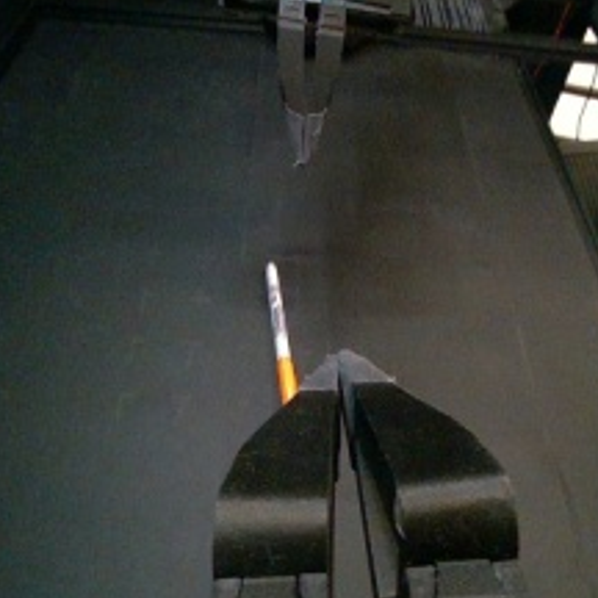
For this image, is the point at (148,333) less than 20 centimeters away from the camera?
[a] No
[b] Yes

[a]

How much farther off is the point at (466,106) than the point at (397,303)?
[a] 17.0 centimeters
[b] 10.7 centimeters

[a]

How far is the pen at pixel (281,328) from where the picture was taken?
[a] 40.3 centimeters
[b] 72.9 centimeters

[a]

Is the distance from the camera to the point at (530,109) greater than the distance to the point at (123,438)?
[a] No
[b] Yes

[b]

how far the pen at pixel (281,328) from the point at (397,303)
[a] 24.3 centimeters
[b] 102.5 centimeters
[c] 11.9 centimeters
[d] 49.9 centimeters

[c]

